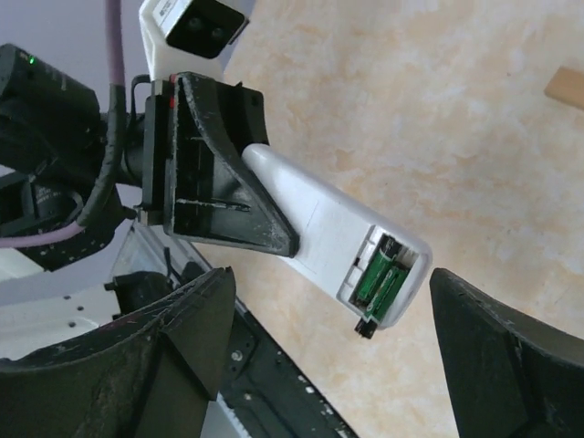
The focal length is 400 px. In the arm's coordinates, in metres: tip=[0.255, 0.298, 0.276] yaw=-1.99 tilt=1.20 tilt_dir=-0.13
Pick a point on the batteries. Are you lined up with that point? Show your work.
Batteries: at (380, 274)
Where the gripper would land, going straight down: (405, 287)
Error right in the image ≈ -0.012 m
Error up in the image ≈ 0.008 m
Image right, in the arm's axes = (cos(yaw), sin(yaw)) = (cos(-1.99), sin(-1.99)) = (-0.407, -0.913)
Image up, in the arm's axes = (-sin(yaw), cos(yaw)) = (0.913, -0.407)
Move = error right · image right + error up · image up = -0.012 · (-0.407, -0.913) + 0.008 · (0.913, -0.407) = (0.012, 0.008) m
Target = tip + move = (0.255, 0.298) + (0.012, 0.008) = (0.267, 0.306) m
Distance to move = √(0.012² + 0.008²) = 0.014 m
Lined up (within 0.02 m)? 0.014 < 0.02, so yes
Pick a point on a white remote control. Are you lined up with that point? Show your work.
White remote control: at (318, 219)
Where the gripper would land, going straight down: (405, 287)
Error right in the image ≈ -0.043 m
Error up in the image ≈ 0.038 m
Image right, in the arm's axes = (cos(yaw), sin(yaw)) = (cos(-1.99), sin(-1.99)) = (-0.407, -0.913)
Image up, in the arm's axes = (-sin(yaw), cos(yaw)) = (0.913, -0.407)
Move = error right · image right + error up · image up = -0.043 · (-0.407, -0.913) + 0.038 · (0.913, -0.407) = (0.052, 0.024) m
Target = tip + move = (0.255, 0.298) + (0.052, 0.024) = (0.307, 0.322) m
Distance to move = √(0.052² + 0.024²) = 0.057 m
Lined up (within 0.02 m)? 0.057 ≥ 0.02, so no
